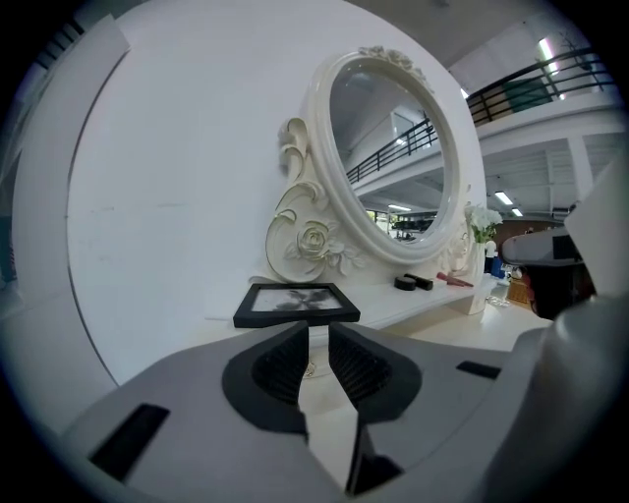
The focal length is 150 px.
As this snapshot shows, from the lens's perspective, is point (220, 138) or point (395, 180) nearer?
point (220, 138)

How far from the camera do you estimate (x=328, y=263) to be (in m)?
0.29

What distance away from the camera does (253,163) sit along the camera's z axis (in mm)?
267

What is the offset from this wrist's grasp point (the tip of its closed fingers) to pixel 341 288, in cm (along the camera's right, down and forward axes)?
(4.3, 2.6, 18.6)

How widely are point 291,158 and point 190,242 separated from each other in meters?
0.27

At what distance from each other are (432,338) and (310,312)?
0.947 ft

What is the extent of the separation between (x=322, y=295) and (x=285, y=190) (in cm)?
19.1

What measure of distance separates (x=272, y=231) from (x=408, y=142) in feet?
15.30

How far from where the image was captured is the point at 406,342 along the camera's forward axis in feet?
0.21

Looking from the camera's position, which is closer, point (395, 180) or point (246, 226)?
point (246, 226)

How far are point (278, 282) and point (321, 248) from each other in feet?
0.33

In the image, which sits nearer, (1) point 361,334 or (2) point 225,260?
(1) point 361,334

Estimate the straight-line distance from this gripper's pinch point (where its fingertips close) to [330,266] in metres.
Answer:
0.18

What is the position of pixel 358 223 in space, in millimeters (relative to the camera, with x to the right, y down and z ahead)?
(80, -51, 277)

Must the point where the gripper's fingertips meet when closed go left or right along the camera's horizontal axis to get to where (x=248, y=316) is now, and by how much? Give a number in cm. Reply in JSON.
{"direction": "left", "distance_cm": 8.6}

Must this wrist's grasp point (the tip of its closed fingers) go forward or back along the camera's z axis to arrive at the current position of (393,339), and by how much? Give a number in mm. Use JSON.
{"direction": "back", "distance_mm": 42}

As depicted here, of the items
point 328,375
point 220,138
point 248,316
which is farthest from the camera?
point 220,138

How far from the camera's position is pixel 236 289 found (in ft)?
0.96

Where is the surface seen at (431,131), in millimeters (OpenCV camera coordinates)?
(2701, -2793, 2388)

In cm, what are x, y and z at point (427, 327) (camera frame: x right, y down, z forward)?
(26.3, 18.6, 28.3)

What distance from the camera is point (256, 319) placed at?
0.15 metres

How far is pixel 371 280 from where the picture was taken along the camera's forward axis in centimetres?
32.0

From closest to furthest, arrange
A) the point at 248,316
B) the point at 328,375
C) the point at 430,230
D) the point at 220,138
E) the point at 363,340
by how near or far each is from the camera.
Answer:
the point at 363,340
the point at 248,316
the point at 328,375
the point at 220,138
the point at 430,230

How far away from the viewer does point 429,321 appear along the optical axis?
11.98 inches

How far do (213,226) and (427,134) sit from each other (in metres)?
4.74

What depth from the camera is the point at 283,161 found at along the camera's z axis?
0.26 m

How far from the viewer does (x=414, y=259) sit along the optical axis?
0.33 m
